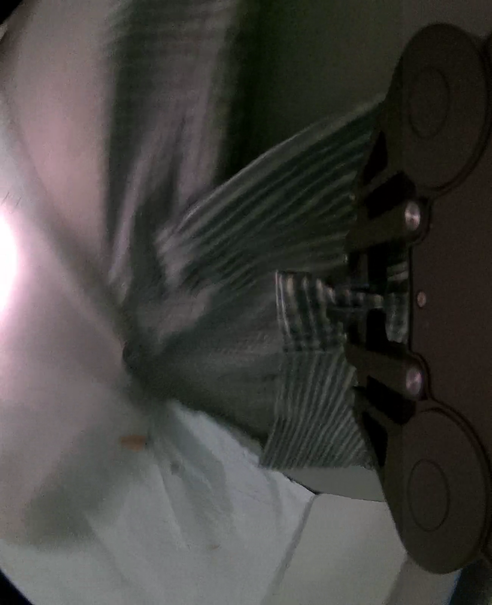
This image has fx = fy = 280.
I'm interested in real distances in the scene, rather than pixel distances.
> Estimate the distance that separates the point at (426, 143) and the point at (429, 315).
Straight line: 3.8 centimeters.
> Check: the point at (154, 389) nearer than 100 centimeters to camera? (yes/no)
yes
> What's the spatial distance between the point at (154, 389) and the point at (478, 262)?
I get 55.8 centimeters.
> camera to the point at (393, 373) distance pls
It's 6.4 centimeters away.
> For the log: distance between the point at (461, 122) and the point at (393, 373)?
6.0 centimeters or so.
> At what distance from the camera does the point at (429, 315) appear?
It's about 5.2 centimeters away.
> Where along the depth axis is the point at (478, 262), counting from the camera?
I'd estimate 3.8 centimeters.
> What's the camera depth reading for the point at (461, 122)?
It's roughly 3.5 centimeters from the lens.
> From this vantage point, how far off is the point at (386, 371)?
Approximately 6.8 centimeters.
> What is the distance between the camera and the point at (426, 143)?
4.7 centimeters or so.
